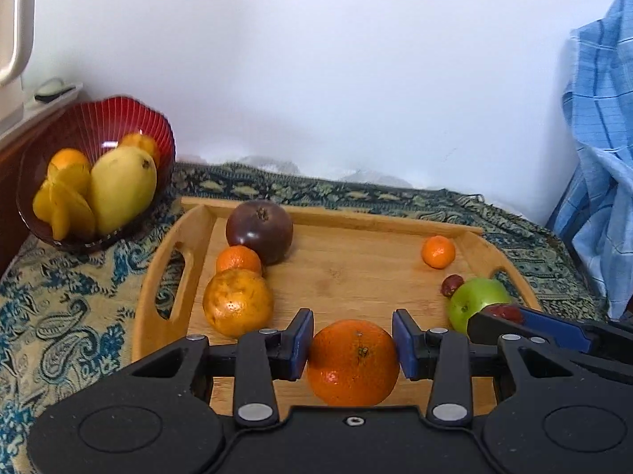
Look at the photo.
Q1. If you kept only the pixel columns with index above width / 2, would the tangerine at (439, 249) still be visible?
A1. yes

Q2. Which half of the frame is the worse place to drop a tool that must not touch the part of the red bowl at (87, 126), left or right?
A2. left

Q3. If air were blown at the red bowl at (87, 126) from the outside inward toward the photo's middle, which way would the red bowl at (87, 126) be pushed, right or left?
A3. right

